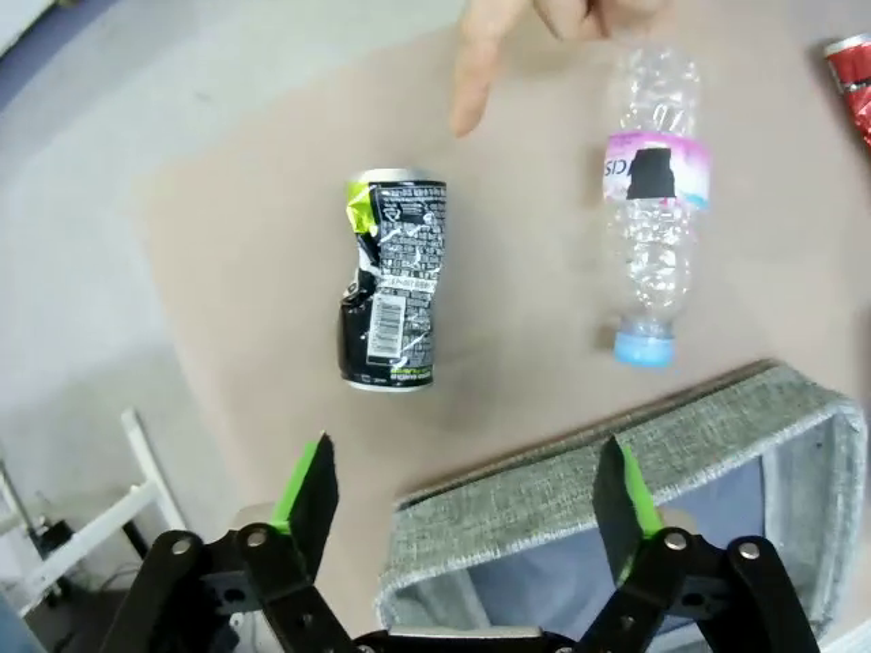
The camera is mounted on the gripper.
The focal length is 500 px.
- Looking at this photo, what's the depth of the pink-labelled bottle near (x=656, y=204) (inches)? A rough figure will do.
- Approximately 8in
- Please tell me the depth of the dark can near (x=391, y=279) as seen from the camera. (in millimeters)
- Approximately 238mm
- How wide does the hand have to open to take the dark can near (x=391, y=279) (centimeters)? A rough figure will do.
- Approximately 4cm
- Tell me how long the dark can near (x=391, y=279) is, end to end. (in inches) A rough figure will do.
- Approximately 4in
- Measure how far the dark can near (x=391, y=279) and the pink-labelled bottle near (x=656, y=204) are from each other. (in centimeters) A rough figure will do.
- Approximately 13cm
